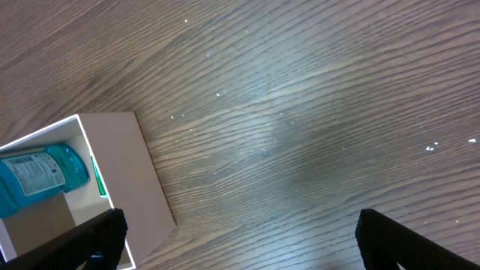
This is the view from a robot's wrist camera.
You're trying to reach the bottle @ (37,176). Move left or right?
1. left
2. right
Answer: 1
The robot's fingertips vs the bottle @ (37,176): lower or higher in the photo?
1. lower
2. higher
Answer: 1
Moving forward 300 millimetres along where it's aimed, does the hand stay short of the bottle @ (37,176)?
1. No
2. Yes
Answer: 1
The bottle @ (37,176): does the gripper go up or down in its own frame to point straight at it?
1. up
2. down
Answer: 2
